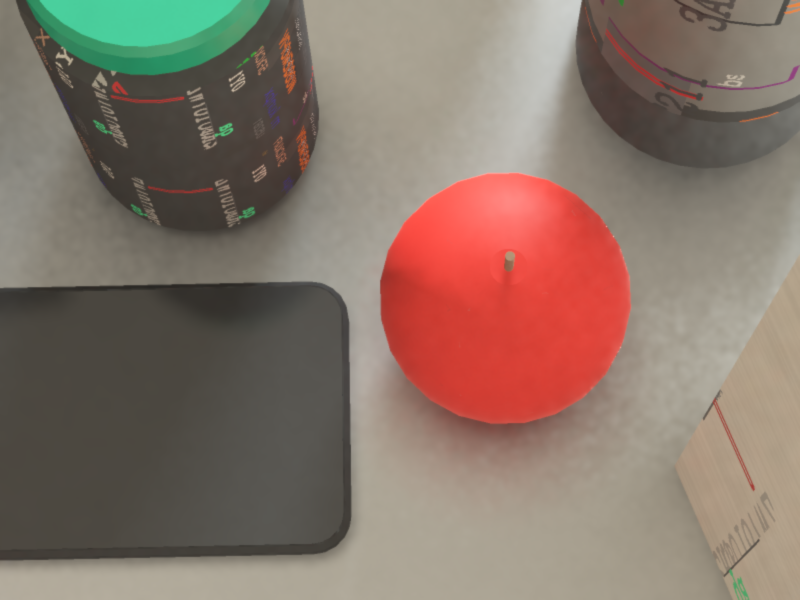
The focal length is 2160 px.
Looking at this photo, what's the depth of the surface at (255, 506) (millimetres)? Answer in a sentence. The camera is 600 millimetres from the surface at (255, 506).
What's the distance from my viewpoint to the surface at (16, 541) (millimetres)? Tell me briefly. 598 millimetres from the camera.
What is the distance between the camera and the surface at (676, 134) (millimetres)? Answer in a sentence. I'd say 609 millimetres.
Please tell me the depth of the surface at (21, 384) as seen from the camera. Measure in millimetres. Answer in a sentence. I'd say 610 millimetres.
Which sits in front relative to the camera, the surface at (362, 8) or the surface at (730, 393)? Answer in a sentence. The surface at (730, 393) is closer.
